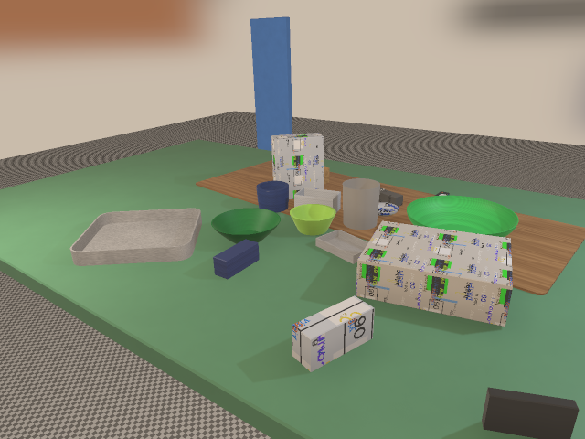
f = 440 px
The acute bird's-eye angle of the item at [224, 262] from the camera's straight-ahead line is 36°.
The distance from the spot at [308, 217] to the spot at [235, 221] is 12.0 centimeters.
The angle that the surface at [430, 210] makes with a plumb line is 46°.
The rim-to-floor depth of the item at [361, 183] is 6.6 centimeters.
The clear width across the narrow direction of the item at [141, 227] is 14.7 centimeters.
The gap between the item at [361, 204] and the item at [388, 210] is 1.1 centimeters.
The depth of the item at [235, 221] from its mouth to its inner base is 2.9 centimeters.
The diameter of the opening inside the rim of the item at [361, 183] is 5.6 centimeters.
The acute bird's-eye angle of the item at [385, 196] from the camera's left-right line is 54°.
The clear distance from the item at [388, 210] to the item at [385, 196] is 0.7 centimeters.
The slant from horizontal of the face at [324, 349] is 90°.
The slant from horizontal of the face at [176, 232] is 0°.
